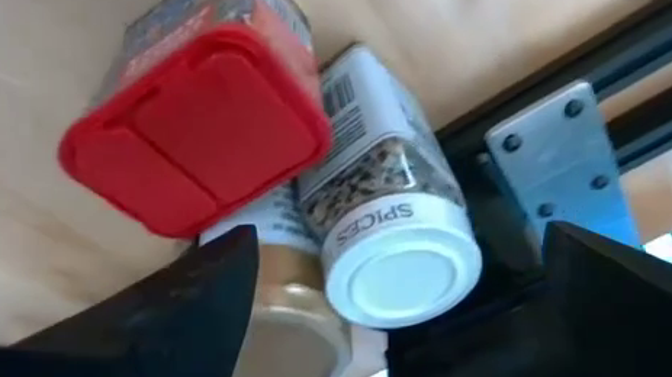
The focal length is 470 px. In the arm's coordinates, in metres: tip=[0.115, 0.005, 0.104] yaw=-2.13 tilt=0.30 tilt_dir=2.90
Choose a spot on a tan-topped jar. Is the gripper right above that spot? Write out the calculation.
Tan-topped jar: at (277, 322)
Spot straight below the gripper: (371, 127)
Gap right in the picture ≈ -0.031 m
Gap up in the picture ≈ -0.035 m
Picture right, in the arm's axes = (cos(yaw), sin(yaw)) = (cos(-2.13), sin(-2.13)) = (-0.531, -0.848)
Picture up, in the arm's axes = (-sin(yaw), cos(yaw)) = (0.848, -0.531)
Move = gap right × picture right + gap up × picture up = -0.031 × (-0.531, -0.848) + (-0.035) × (0.848, -0.531) = (-0.013, 0.045) m
Target = tip + move = (0.115, 0.005) + (-0.013, 0.045) = (0.102, 0.050) m
Length of the move = √((-0.013)² + 0.045²) = 0.047 m
Lined up (within 0.02 m)? 0.047 ≥ 0.02, so no
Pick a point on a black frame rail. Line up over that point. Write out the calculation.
Black frame rail: at (646, 68)
Spot straight below the gripper: (371, 127)
Gap right in the picture ≈ 0.131 m
Gap up in the picture ≈ -0.009 m (measured parallel to the ground, though from here the point appears above the landing spot)
Picture right, in the arm's axes = (cos(yaw), sin(yaw)) = (cos(-2.13), sin(-2.13)) = (-0.531, -0.848)
Picture up, in the arm's axes = (-sin(yaw), cos(yaw)) = (0.848, -0.531)
Move = gap right × picture right + gap up × picture up = 0.131 × (-0.531, -0.848) + (-0.009) × (0.848, -0.531) = (-0.077, -0.106) m
Target = tip + move = (0.115, 0.005) + (-0.077, -0.106) = (0.038, -0.101) m
Length of the move = √((-0.077)² + (-0.106)²) = 0.131 m
Lined up before the move (within 0.02 m)? 0.131 ≥ 0.02, so no
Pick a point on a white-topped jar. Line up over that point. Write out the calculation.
White-topped jar: at (398, 257)
Spot straight below the gripper: (371, 127)
Gap right in the picture ≈ 0.003 m
Gap up in the picture ≈ -0.016 m
Picture right, in the arm's axes = (cos(yaw), sin(yaw)) = (cos(-2.13), sin(-2.13)) = (-0.531, -0.848)
Picture up, in the arm's axes = (-sin(yaw), cos(yaw)) = (0.848, -0.531)
Move = gap right × picture right + gap up × picture up = 0.003 × (-0.531, -0.848) + (-0.016) × (0.848, -0.531) = (-0.015, 0.006) m
Target = tip + move = (0.115, 0.005) + (-0.015, 0.006) = (0.100, 0.011) m
Length of the move = √((-0.015)² + 0.006²) = 0.016 m
Lined up before the move (within 0.02 m)? 0.016 < 0.02, so yes
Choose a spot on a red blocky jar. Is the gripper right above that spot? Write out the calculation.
Red blocky jar: at (195, 126)
Spot straight below the gripper: (371, 127)
Gap right in the picture ≈ -0.048 m
Gap up in the picture ≈ 0.017 m
Picture right, in the arm's axes = (cos(yaw), sin(yaw)) = (cos(-2.13), sin(-2.13)) = (-0.531, -0.848)
Picture up, in the arm's axes = (-sin(yaw), cos(yaw)) = (0.848, -0.531)
Move = gap right × picture right + gap up × picture up = -0.048 × (-0.531, -0.848) + 0.017 × (0.848, -0.531) = (0.040, 0.032) m
Target = tip + move = (0.115, 0.005) + (0.040, 0.032) = (0.155, 0.037) m
Length of the move = √(0.040² + 0.032²) = 0.051 m
Lined up (within 0.02 m)? 0.051 ≥ 0.02, so no
